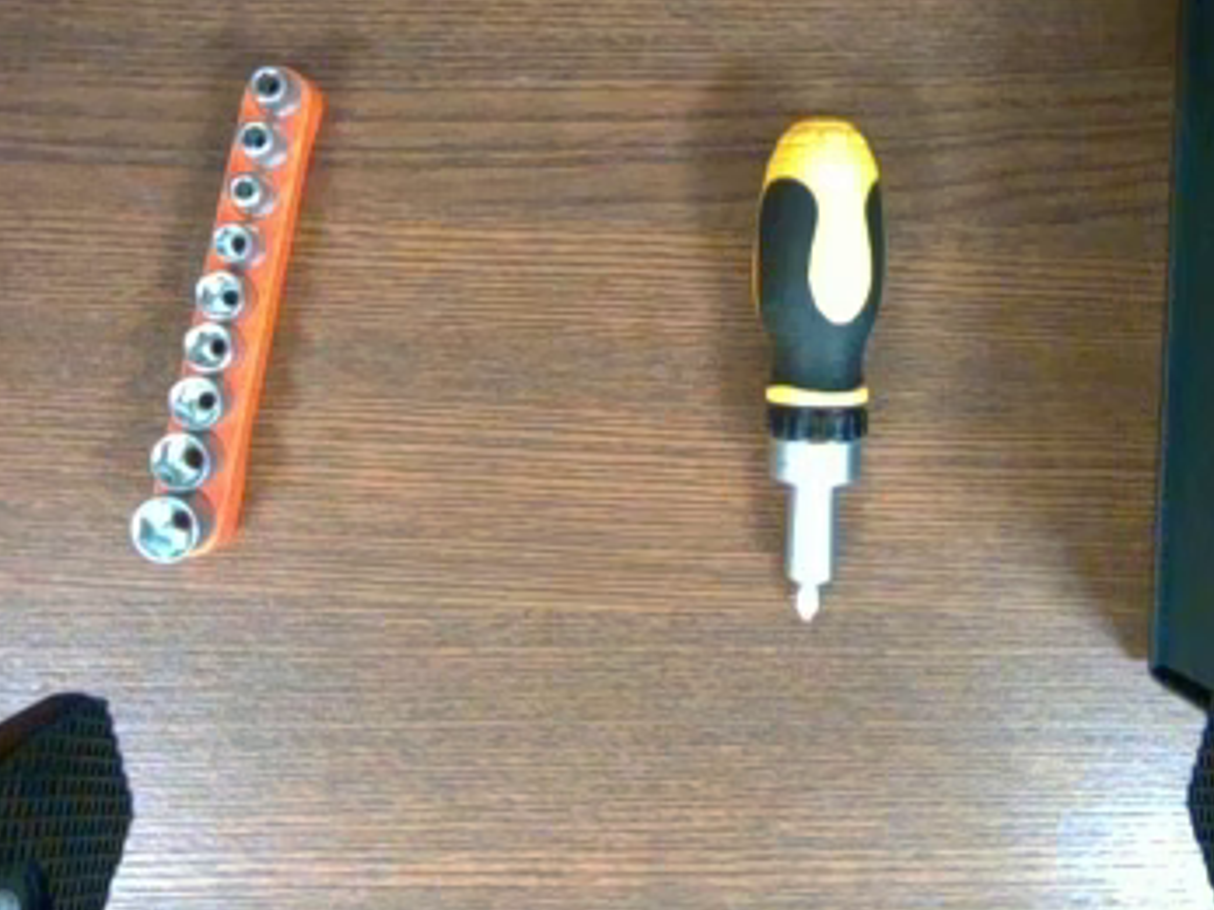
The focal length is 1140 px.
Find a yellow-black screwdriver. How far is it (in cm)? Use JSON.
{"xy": [816, 260], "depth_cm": 25.8}
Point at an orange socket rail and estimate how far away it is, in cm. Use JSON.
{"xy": [187, 519], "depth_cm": 26.8}
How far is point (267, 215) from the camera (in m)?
0.274
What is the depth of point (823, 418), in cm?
26.4
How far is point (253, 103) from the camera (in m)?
0.274
